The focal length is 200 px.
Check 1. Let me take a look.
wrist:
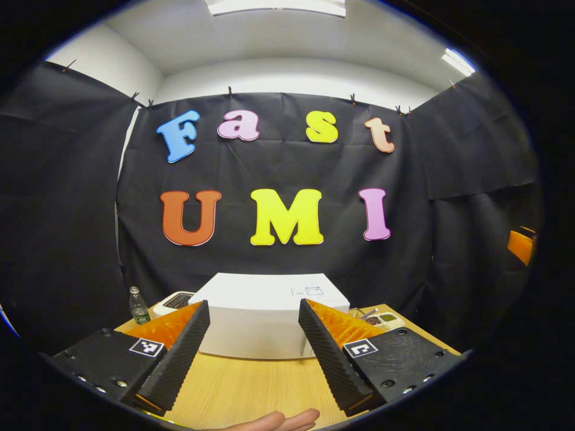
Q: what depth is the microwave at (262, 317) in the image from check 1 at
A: around 37.6 cm
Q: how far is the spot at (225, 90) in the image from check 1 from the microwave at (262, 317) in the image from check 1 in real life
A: around 132.4 cm
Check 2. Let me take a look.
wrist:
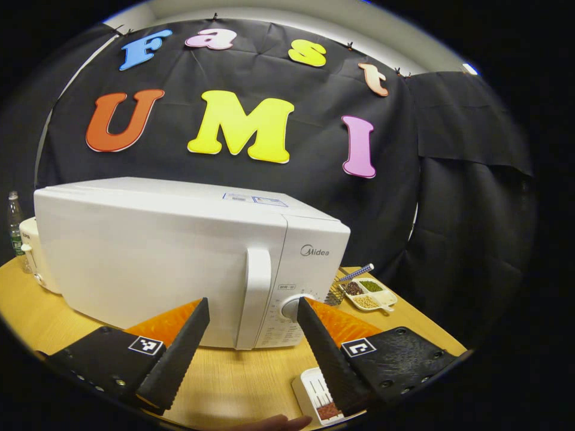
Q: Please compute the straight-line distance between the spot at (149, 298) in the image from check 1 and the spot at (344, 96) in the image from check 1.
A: around 180.0 cm
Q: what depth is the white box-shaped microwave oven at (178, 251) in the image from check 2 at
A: around 14.7 cm
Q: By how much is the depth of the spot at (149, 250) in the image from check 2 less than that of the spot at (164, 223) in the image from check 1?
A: 62.5 cm
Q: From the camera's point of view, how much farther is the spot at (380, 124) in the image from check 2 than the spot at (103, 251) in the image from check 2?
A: around 59.3 cm
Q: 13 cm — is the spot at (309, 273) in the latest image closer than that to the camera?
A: no
